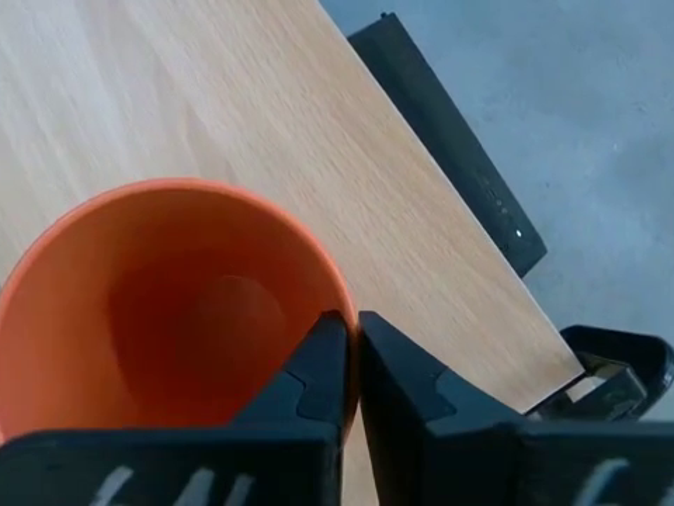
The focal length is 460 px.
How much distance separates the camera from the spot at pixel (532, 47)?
That's 125.0cm.

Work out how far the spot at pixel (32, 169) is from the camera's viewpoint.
The camera is 20.5cm from the spot at pixel (32, 169).

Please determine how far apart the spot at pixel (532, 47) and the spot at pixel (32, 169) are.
approx 134.2cm

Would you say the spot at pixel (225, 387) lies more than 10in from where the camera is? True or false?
False

